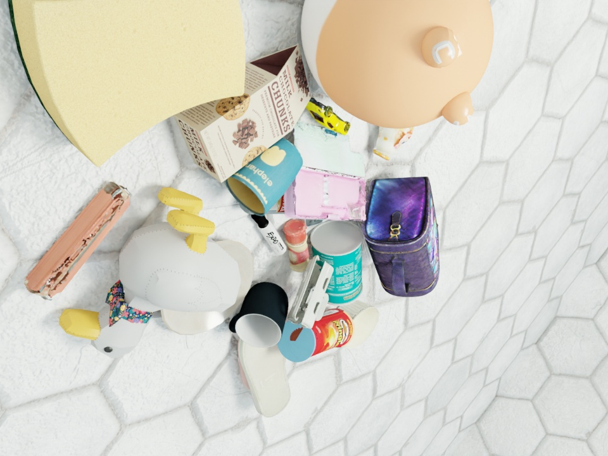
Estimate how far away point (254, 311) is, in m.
1.030
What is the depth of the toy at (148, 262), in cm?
84.7
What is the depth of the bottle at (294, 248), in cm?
109.3
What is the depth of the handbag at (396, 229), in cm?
115.6
